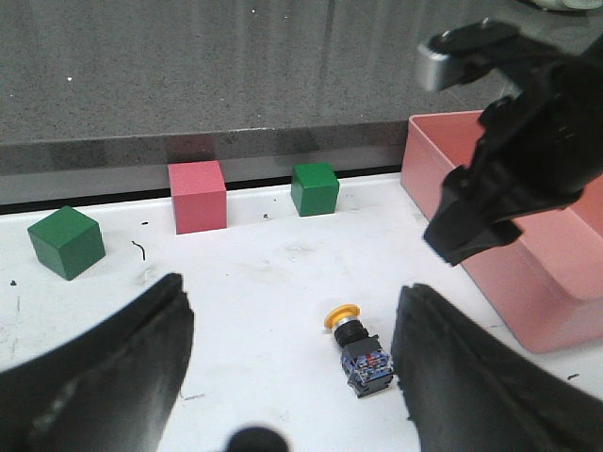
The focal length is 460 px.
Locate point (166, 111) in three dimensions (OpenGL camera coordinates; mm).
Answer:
(-169, 116, -577)

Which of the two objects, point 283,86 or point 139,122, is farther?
point 283,86

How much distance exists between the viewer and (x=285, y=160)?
61.5 centimetres

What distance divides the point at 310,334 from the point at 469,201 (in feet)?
0.824

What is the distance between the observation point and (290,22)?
0.874m

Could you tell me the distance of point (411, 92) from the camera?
688 millimetres

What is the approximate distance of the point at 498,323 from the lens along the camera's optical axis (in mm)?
489

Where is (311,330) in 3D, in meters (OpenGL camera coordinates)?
(0.009, -0.126, -0.464)

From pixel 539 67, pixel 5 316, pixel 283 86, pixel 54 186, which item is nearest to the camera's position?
pixel 539 67

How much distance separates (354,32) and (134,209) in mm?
534

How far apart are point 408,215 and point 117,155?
1.218ft

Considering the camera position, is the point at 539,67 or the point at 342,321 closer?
the point at 539,67

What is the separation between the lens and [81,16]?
0.782m

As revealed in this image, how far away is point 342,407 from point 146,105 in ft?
1.372

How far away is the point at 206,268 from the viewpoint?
51.1 centimetres

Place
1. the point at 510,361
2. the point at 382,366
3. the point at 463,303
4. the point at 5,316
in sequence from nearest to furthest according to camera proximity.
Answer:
the point at 510,361, the point at 382,366, the point at 5,316, the point at 463,303

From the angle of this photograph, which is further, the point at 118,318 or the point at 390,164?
the point at 390,164

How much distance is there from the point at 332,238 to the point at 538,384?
0.497 metres

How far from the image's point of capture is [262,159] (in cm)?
60.3

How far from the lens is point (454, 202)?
274 mm

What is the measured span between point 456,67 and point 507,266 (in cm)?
27.4

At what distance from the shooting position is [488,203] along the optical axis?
0.840 feet

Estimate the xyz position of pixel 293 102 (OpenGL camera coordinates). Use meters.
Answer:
(-0.012, 0.140, -0.630)
